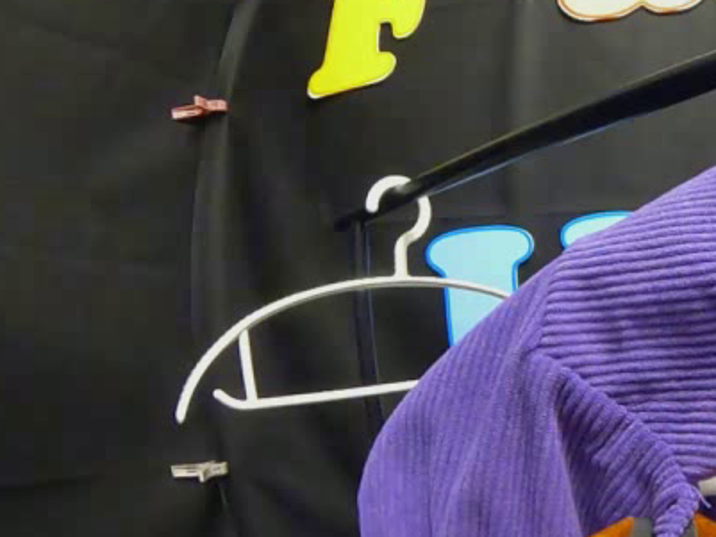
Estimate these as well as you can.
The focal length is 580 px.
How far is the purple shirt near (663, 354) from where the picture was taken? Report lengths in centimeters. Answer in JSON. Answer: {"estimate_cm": 13.0}
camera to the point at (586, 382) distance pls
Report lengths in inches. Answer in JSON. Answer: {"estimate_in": 5.5}
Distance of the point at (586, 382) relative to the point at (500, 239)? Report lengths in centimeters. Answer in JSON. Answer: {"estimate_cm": 63.7}
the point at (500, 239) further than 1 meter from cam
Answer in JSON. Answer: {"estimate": false}
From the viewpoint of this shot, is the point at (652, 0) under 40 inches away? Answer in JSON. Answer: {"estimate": true}
